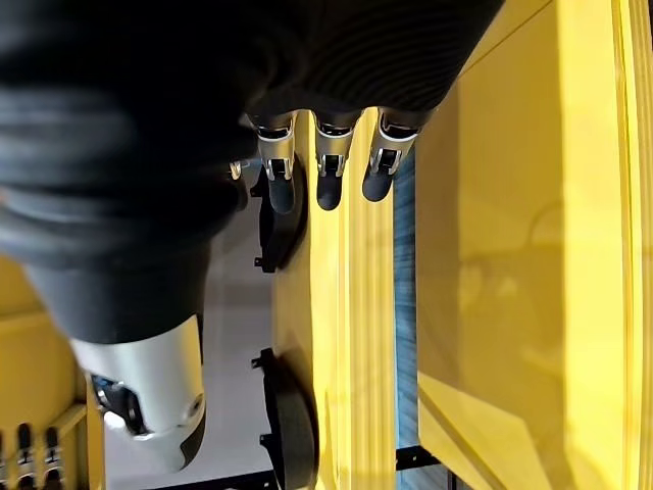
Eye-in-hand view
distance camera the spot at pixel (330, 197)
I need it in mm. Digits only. 164
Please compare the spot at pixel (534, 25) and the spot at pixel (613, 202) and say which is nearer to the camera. spot at pixel (613, 202)
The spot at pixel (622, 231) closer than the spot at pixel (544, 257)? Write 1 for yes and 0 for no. 1
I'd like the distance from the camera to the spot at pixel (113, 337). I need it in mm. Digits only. 64
